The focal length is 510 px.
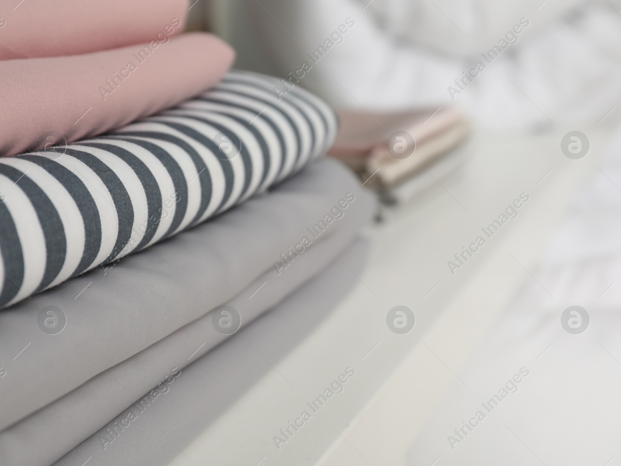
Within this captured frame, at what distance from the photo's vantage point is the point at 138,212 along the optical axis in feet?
0.77

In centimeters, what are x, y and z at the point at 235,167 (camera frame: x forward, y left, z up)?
(29, 4, 4)

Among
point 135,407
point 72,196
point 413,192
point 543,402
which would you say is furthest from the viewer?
point 413,192

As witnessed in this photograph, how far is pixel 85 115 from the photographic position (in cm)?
26

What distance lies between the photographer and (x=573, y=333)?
19.7 inches

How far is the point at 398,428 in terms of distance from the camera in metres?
0.32

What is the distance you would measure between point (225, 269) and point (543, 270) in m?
0.47

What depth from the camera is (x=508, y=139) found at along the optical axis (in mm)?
736

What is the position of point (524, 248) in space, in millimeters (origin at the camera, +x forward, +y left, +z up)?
(522, -219, -16)

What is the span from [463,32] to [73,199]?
2.07 ft

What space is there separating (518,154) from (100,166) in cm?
58

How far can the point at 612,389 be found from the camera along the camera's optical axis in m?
0.44

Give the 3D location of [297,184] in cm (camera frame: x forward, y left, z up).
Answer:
(37, 1, 3)

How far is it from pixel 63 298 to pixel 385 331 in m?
0.21

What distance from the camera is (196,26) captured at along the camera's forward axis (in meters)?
0.61

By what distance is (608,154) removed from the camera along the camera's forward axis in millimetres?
814

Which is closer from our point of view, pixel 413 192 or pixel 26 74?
pixel 26 74

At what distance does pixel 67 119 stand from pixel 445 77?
64 cm

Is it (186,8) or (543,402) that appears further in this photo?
(543,402)

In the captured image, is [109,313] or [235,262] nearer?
[109,313]

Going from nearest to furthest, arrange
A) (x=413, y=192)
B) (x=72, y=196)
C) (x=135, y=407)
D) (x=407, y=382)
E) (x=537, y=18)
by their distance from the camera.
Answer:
(x=72, y=196), (x=135, y=407), (x=407, y=382), (x=413, y=192), (x=537, y=18)

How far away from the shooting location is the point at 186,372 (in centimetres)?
28

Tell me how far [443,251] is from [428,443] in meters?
0.16
